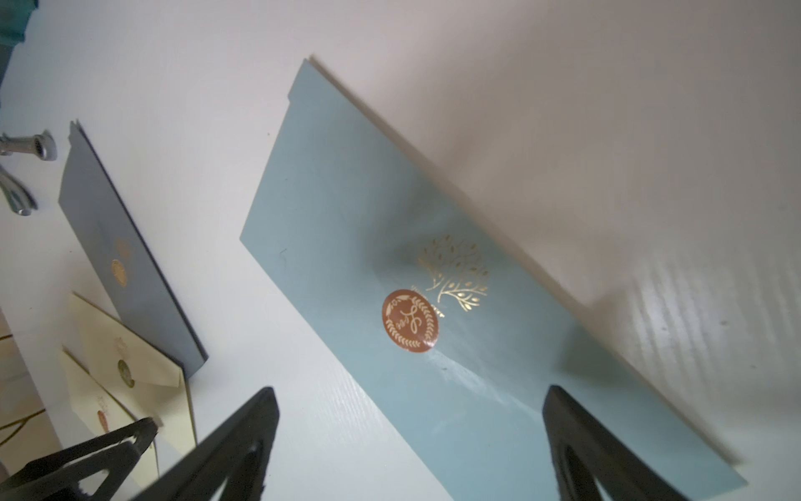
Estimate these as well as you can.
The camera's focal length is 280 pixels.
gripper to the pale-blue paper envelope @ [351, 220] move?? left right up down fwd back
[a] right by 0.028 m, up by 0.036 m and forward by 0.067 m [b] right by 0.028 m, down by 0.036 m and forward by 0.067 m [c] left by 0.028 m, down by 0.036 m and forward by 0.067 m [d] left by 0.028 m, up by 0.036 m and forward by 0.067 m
d
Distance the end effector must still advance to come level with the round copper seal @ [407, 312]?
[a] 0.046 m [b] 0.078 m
a
